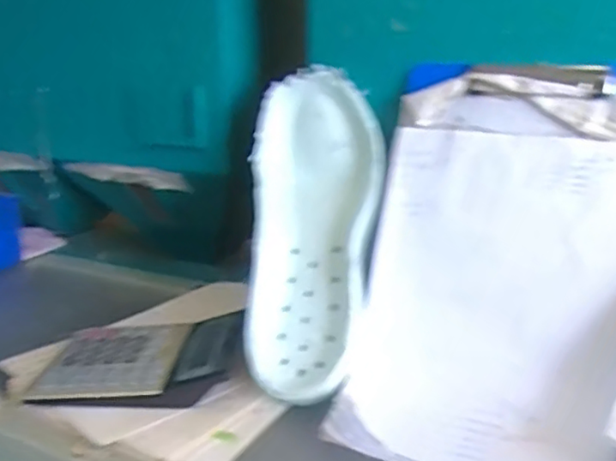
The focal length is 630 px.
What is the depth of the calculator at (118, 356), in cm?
58.7
